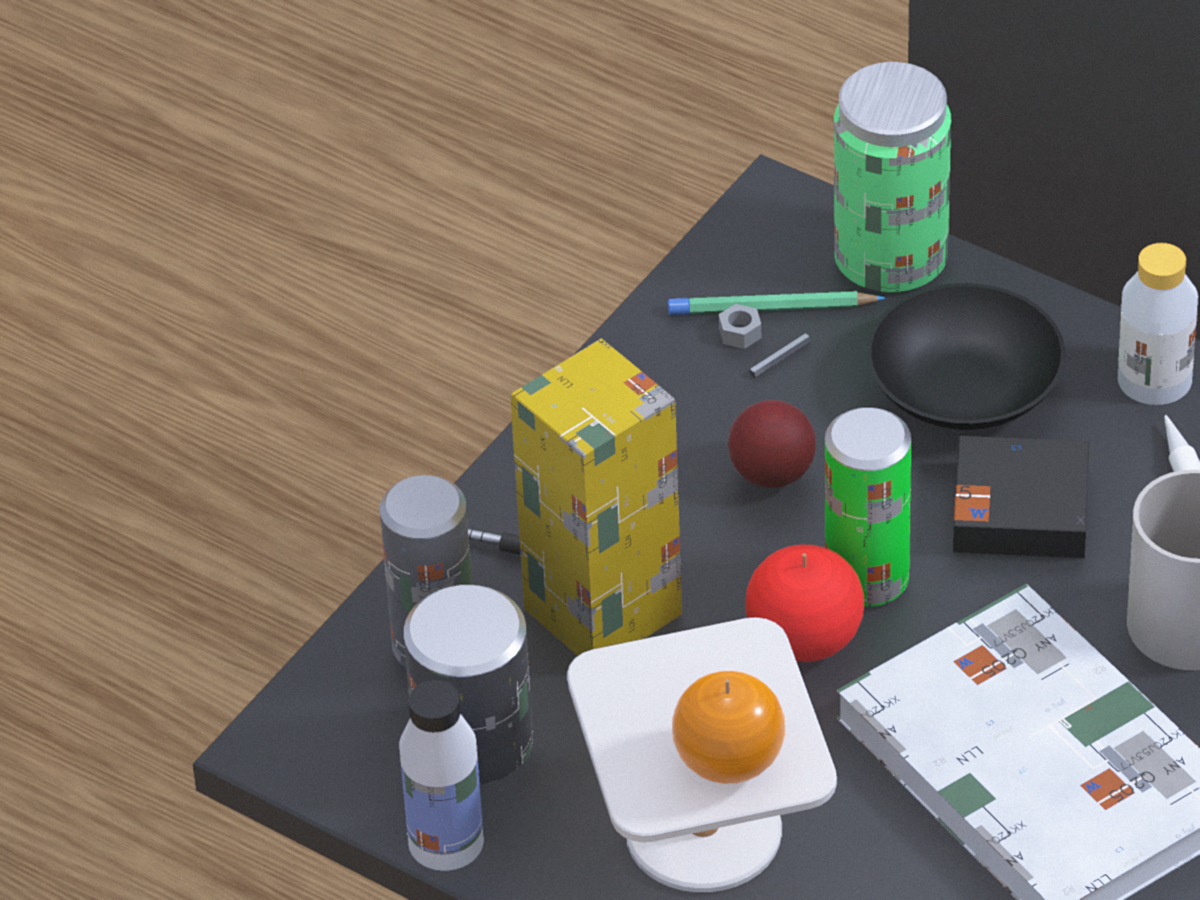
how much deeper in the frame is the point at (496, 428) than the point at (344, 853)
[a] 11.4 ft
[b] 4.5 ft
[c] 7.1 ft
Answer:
b
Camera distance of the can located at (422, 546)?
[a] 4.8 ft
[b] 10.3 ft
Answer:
b
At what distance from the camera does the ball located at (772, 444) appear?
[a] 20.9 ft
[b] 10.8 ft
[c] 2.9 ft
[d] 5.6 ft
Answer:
b
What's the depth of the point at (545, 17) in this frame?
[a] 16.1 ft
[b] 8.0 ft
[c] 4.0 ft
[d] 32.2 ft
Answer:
a
